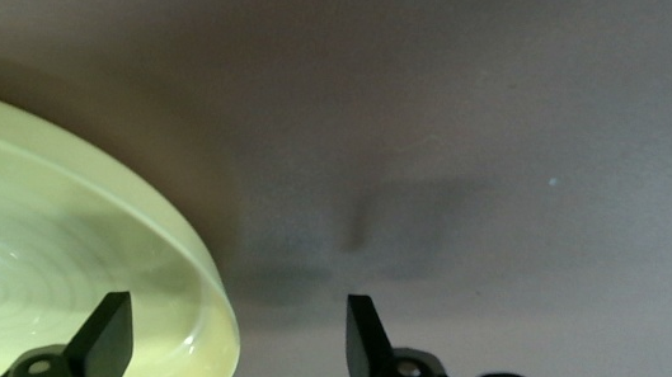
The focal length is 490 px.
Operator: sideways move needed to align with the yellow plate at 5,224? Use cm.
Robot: 6.5 to the left
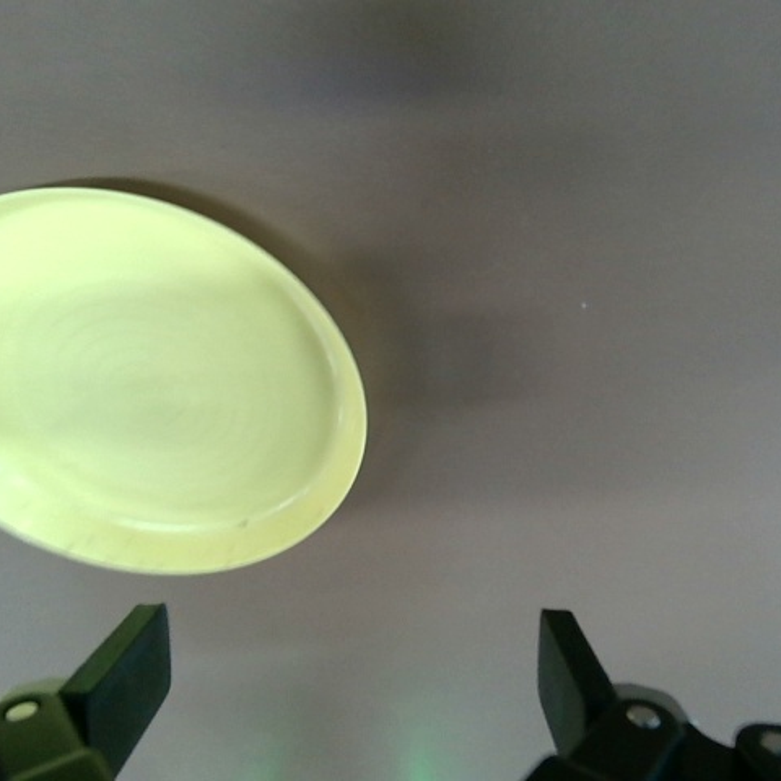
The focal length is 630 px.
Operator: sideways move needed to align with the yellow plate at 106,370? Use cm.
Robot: 10.8 to the left
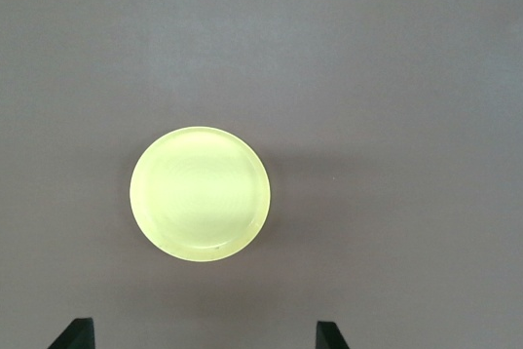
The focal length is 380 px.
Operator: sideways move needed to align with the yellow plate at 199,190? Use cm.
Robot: 3.2 to the left
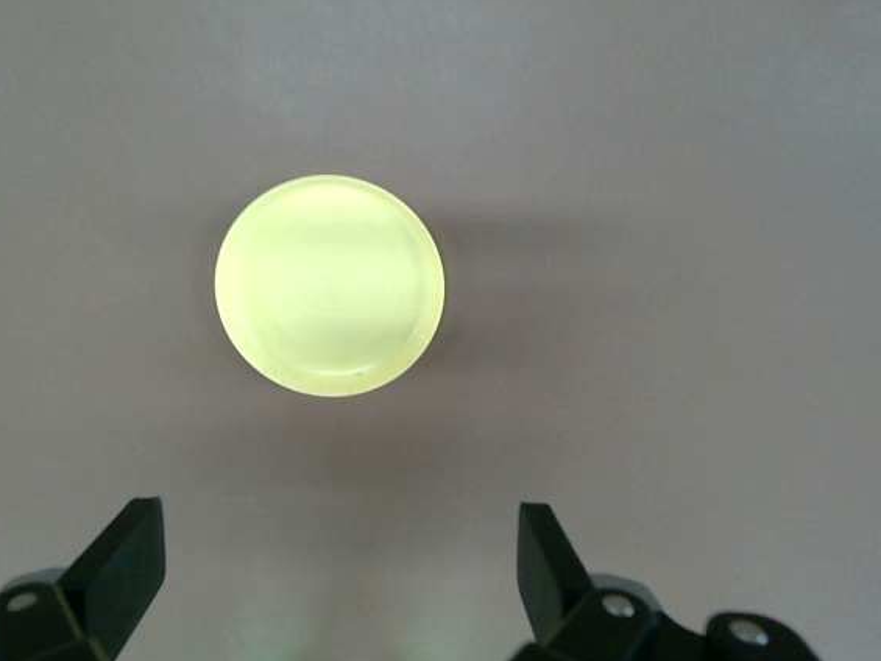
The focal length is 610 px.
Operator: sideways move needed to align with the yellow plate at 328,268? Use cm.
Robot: 3.4 to the left
